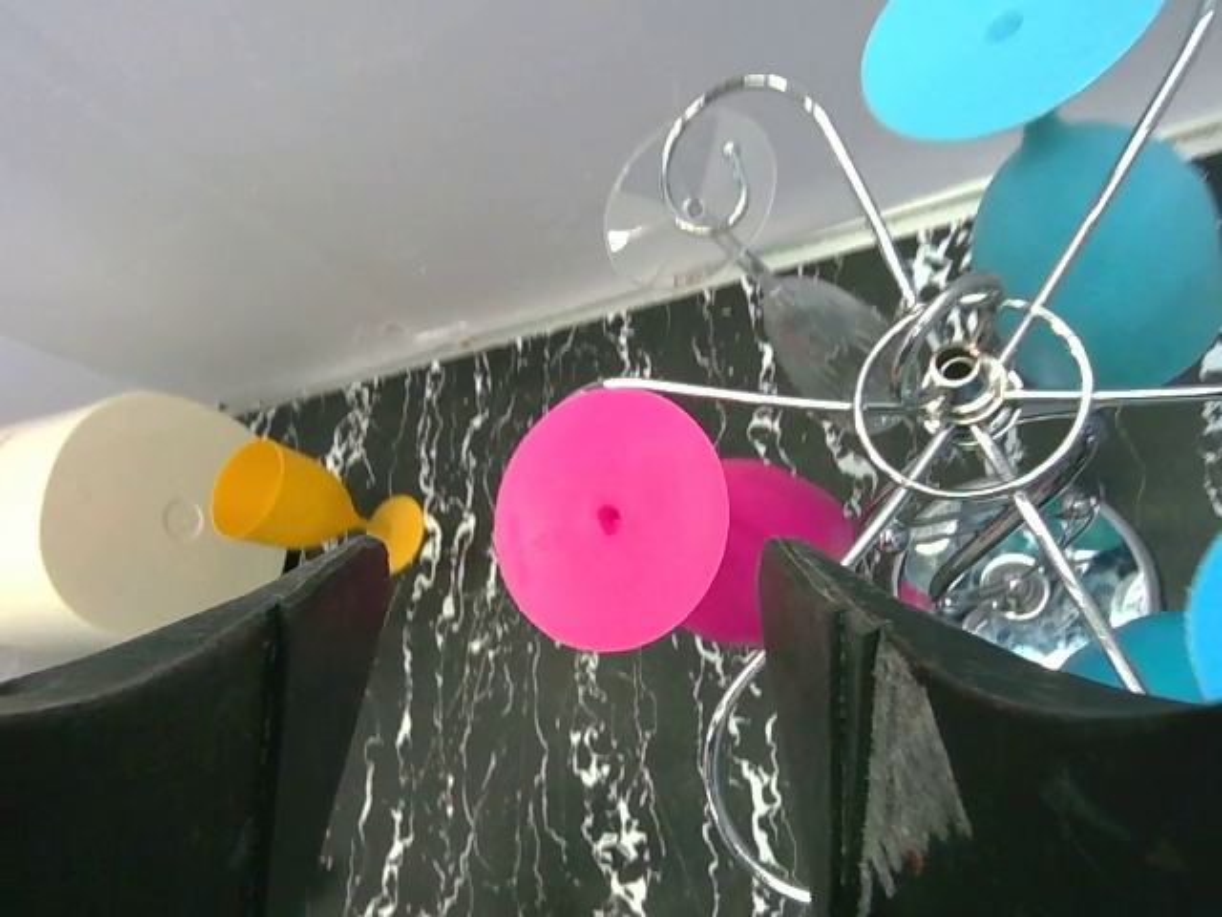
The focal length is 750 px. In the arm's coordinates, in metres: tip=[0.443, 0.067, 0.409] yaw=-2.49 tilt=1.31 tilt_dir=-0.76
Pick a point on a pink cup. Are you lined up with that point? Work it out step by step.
Pink cup: pixel (613, 501)
Where the gripper would land if lowered vertically: (696, 603)
Gap right in the image: about -0.023 m
Gap up in the image: about 0.031 m
Image right, in the arm's axes = (cos(yaw), sin(yaw)) = (cos(-2.49), sin(-2.49)) = (-0.795, -0.606)
Image up, in the arm's axes = (-sin(yaw), cos(yaw)) = (0.606, -0.795)
Move = gap right * image right + gap up * image up = -0.023 * (-0.795, -0.606) + 0.031 * (0.606, -0.795) = (0.037, -0.011) m
Goal = tip + move = (0.443, 0.067) + (0.037, -0.011) = (0.480, 0.056) m
Length of the move = sqrt(0.037^2 + (-0.011)^2) = 0.039 m
Lined up (within 0.02 m)? 0.039 >= 0.02, so no
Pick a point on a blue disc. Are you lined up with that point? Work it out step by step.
Blue disc: pixel (951, 67)
Where the gripper would land if lowered vertically: (696, 603)
Gap right in the image: about 0.087 m
Gap up in the image: about 0.129 m
Image right, in the arm's axes = (cos(yaw), sin(yaw)) = (cos(-2.49), sin(-2.49)) = (-0.795, -0.606)
Image up, in the arm's axes = (-sin(yaw), cos(yaw)) = (0.606, -0.795)
Move = gap right * image right + gap up * image up = 0.087 * (-0.795, -0.606) + 0.129 * (0.606, -0.795) = (0.009, -0.155) m
Goal = tip + move = (0.443, 0.067) + (0.009, -0.155) = (0.452, -0.088) m
Length of the move = sqrt(0.009^2 + (-0.155)^2) = 0.155 m
Lined up (within 0.02 m)? 0.155 >= 0.02, so no
